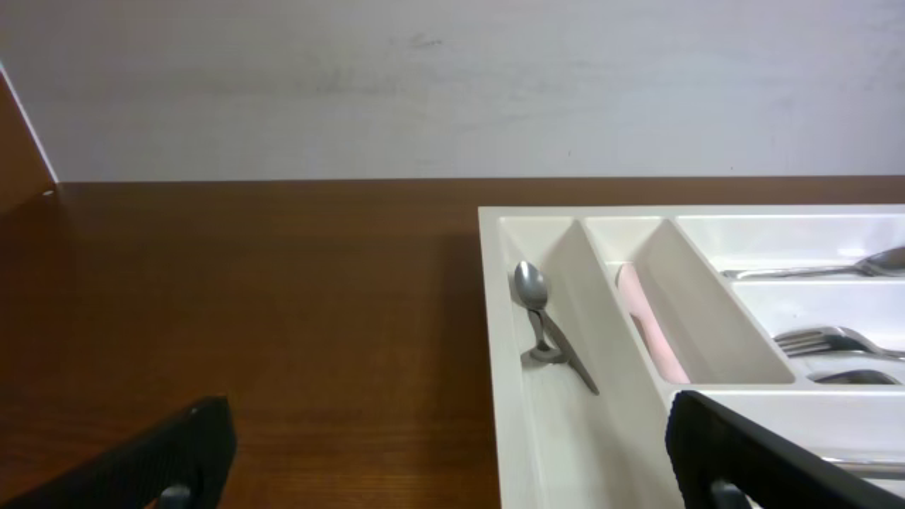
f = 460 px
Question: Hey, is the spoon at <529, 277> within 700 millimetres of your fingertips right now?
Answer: Yep

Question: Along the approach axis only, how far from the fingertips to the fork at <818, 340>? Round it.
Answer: 0.20 metres

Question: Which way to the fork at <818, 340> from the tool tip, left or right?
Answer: Right

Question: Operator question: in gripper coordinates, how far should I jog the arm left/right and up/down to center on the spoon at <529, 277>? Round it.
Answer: Right 0.06 metres, down 0.12 metres

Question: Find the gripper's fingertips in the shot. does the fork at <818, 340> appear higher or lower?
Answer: Higher

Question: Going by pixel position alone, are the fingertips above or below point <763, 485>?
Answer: Above

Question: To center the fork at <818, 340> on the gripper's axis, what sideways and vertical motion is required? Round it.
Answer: Right 0.26 metres, down 0.13 metres

